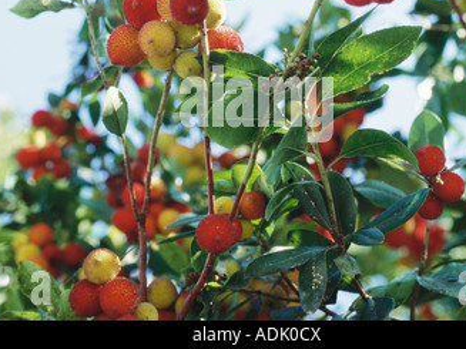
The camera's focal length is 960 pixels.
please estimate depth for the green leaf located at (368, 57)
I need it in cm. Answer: 45.6 cm
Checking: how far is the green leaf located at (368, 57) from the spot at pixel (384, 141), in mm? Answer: 40 mm
